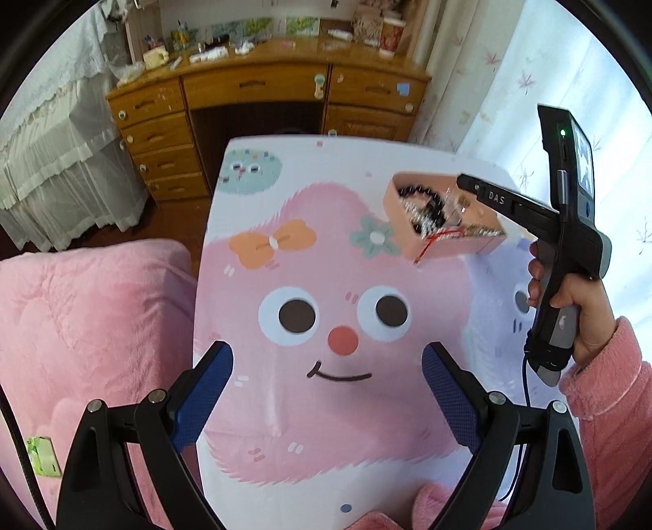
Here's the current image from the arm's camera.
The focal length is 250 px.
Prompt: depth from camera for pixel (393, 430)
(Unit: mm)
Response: 231

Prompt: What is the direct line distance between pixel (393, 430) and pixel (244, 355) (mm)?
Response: 184

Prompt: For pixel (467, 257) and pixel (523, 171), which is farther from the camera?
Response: pixel (523, 171)

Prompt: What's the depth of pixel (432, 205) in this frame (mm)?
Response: 340

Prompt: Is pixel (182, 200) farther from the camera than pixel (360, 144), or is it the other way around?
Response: pixel (182, 200)

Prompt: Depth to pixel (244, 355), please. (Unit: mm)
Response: 254

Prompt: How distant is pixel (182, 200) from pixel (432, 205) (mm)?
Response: 1156

